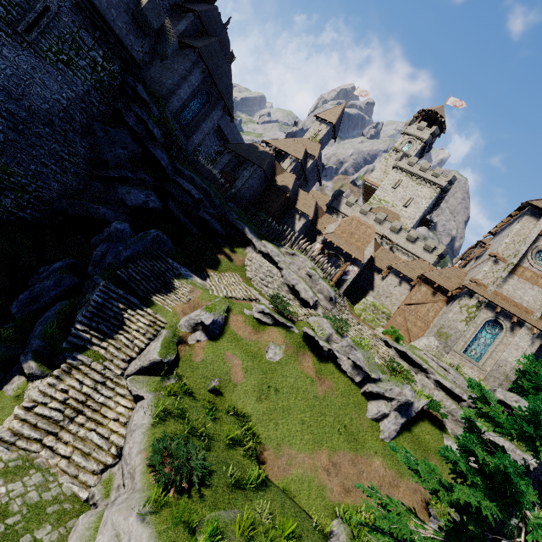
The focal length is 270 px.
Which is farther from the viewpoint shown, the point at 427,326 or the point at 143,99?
the point at 427,326

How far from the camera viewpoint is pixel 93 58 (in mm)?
17344

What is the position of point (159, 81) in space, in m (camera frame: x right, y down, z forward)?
(-9.12, -15.50, 22.19)

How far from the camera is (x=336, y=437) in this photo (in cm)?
1363

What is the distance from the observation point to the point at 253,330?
17438mm

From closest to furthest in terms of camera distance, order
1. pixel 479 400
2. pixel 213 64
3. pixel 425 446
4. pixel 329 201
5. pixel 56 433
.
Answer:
pixel 479 400
pixel 56 433
pixel 425 446
pixel 213 64
pixel 329 201

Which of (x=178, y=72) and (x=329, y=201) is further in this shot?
(x=329, y=201)

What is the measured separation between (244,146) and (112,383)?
100ft

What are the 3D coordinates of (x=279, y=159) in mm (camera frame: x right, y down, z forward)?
(1421, -17799, 43312)

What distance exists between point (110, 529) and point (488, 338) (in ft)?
86.5

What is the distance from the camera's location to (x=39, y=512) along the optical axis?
25.2 feet

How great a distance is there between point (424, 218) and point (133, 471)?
59714mm

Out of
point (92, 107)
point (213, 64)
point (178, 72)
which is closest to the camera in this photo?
point (92, 107)

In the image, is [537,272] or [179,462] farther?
[537,272]

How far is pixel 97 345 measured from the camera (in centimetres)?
1278

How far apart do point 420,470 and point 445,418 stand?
14.4 meters

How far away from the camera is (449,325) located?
74.0ft

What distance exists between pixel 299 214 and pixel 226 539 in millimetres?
32280

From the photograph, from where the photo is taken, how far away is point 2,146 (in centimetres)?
1608

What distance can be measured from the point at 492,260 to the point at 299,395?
20.7m

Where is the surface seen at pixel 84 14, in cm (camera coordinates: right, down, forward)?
(-1098, -1507, 1594)

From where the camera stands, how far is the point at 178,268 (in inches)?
795

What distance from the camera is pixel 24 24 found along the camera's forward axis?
14391 mm
